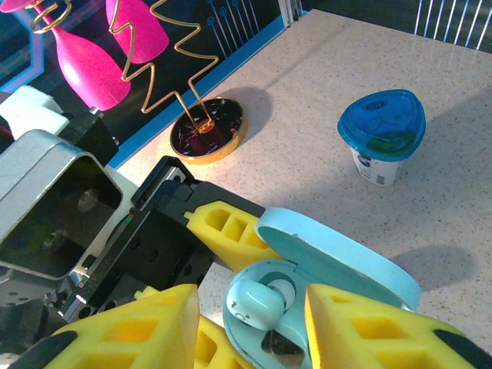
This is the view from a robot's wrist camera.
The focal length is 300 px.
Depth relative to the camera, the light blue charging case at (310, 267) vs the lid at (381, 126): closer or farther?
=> Closer
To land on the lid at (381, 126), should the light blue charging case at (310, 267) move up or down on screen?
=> Up
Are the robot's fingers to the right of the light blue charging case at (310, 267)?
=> No
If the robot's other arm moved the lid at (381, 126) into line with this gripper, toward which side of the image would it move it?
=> Left
